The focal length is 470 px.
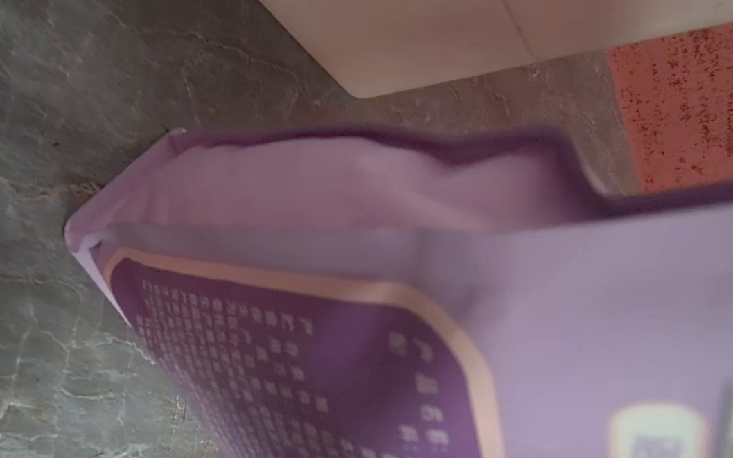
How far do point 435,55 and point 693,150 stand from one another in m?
0.53

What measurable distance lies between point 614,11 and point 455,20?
42 mm

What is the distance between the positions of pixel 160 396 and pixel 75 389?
0.03 meters

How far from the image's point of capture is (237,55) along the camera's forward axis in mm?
178

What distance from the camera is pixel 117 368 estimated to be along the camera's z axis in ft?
0.46

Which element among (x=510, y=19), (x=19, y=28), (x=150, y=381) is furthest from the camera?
(x=510, y=19)

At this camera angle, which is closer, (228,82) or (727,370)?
(727,370)

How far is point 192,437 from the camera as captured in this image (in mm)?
165

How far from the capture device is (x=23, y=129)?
117 mm

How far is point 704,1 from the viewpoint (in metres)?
0.16

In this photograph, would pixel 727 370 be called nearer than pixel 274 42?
Yes

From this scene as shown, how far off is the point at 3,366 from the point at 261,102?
12.9 cm

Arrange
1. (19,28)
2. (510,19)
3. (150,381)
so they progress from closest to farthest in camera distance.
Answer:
(19,28) < (150,381) < (510,19)

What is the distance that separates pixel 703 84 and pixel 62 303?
598mm

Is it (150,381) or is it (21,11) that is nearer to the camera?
(21,11)

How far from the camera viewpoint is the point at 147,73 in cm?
14.8

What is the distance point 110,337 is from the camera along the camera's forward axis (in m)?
0.14

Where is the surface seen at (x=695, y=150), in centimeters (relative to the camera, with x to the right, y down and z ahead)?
(33.4, -6.9, 62.4)

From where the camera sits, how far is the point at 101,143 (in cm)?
13.6

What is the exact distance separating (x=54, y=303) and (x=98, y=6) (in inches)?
3.35

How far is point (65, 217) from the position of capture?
126 millimetres

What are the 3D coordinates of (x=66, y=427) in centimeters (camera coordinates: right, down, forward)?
(-9.5, 5.9, 12.6)

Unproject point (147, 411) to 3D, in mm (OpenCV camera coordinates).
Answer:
(-78, 61, 149)
